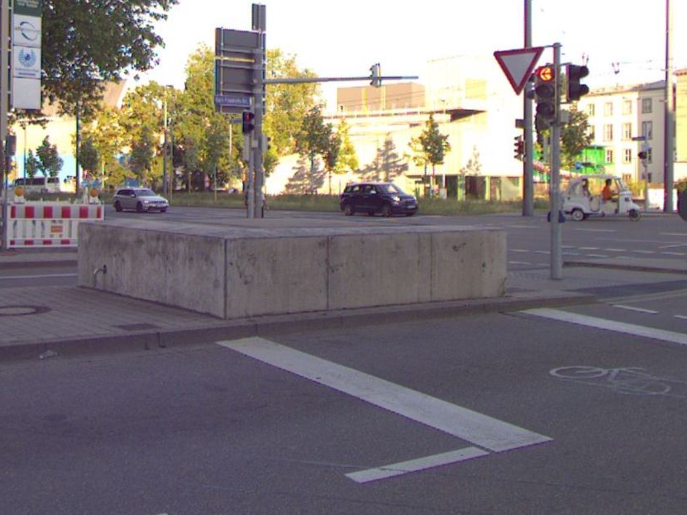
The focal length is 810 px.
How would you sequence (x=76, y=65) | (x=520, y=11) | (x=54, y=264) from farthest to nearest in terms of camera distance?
(x=76, y=65), (x=520, y=11), (x=54, y=264)

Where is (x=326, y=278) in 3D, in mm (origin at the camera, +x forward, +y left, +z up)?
(8424, 195, -209)

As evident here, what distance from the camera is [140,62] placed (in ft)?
107

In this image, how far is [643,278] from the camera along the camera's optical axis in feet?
41.8

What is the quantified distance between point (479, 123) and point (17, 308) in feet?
249

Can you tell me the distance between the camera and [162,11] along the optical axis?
3326 cm

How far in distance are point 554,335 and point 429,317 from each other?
1.19 m

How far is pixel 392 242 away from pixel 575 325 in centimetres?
192

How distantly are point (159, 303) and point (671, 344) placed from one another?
15.5 ft

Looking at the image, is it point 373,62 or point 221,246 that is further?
point 373,62

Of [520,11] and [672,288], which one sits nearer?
[672,288]

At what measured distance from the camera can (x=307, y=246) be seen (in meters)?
8.26

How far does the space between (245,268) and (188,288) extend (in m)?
0.69

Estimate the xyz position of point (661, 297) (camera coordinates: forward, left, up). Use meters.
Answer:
(10.78, -3.74, -0.42)

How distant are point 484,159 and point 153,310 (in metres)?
75.9

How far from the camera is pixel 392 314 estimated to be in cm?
861

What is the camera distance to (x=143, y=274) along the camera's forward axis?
882 centimetres

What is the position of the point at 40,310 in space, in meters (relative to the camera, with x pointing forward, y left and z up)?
(7.71, 2.98, -0.52)

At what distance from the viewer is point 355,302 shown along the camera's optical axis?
28.3 ft

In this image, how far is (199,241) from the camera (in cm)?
784

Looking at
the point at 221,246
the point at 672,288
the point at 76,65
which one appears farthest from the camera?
the point at 76,65

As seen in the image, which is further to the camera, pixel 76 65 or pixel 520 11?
pixel 76 65

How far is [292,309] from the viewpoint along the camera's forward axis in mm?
8061
